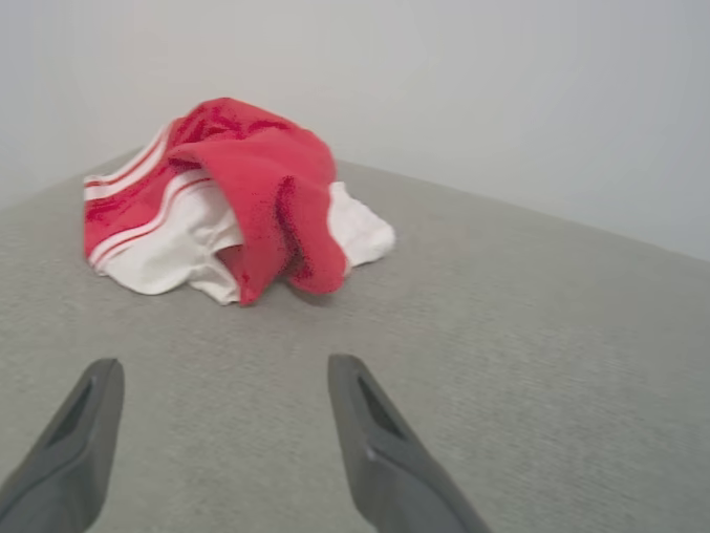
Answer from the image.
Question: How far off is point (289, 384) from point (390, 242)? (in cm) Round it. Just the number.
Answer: 14

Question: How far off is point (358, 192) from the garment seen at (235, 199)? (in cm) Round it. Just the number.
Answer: 20

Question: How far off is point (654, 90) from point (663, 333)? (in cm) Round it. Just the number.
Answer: 40

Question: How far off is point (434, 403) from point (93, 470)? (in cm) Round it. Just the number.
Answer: 21

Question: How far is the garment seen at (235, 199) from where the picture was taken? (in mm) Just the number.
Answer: 264

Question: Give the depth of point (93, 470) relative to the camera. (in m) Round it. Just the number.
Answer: 0.07

